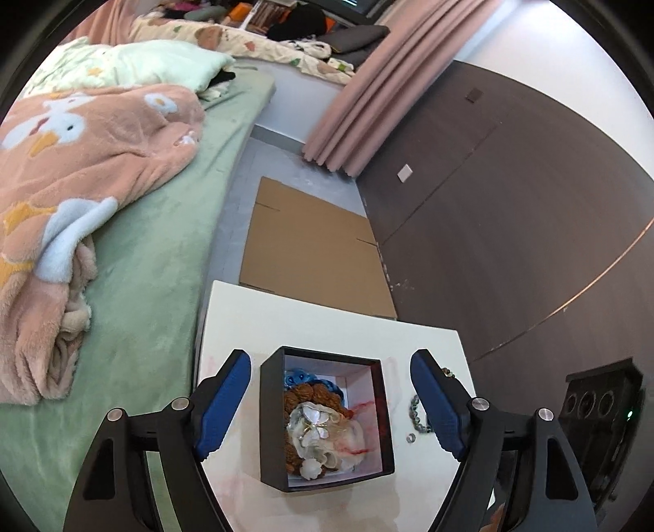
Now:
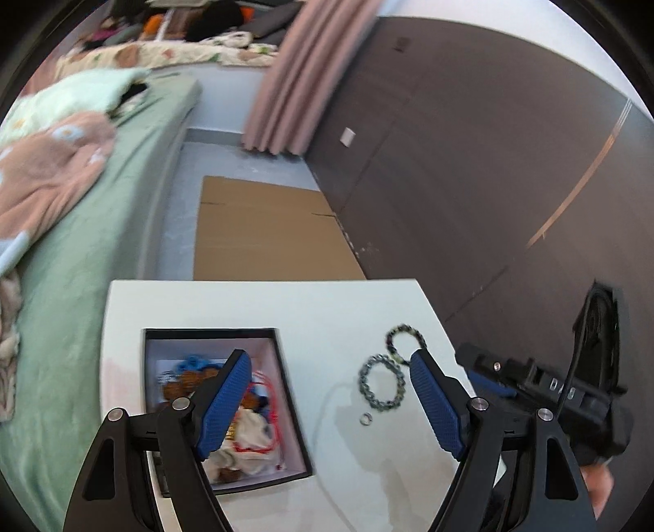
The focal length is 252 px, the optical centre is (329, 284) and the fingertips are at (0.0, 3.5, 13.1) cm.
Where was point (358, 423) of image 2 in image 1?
[406, 440]
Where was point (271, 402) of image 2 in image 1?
[361, 414]
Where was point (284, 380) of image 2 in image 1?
[382, 400]
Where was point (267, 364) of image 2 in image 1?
[360, 384]
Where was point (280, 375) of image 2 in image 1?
[375, 395]
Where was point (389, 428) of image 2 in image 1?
[426, 447]
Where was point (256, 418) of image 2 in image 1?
[351, 427]
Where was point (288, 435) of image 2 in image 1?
[376, 442]
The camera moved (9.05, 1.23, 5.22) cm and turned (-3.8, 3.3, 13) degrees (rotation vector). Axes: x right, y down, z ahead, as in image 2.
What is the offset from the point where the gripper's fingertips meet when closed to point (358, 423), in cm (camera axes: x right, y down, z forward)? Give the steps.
In image 1: (406, 440)
Lens distortion: too large to triangulate
Depth by eye ≈ 22.4 cm
Right of the camera ≈ 3.0 cm
Down from the camera ≈ 13.8 cm
From the fingertips = (right, down, depth) − fingertips = (3.0, 13.8, 22.4) − (0.0, 3.5, 13.1) = (3.0, 10.3, 9.3) cm
If I closed now, would that point be between the fingertips? no
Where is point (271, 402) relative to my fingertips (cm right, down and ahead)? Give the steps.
In image 1: (361, 414)
Lens distortion: too large to triangulate
Depth by eye ≈ 18.3 cm
Right of the camera ≈ -4.6 cm
Down from the camera ≈ 9.4 cm
From the fingertips = (right, down, depth) − fingertips = (-4.6, 9.4, 18.3) − (0.0, 3.5, 13.1) = (-4.6, 5.9, 5.2) cm
If I closed now, would that point be between the fingertips? no
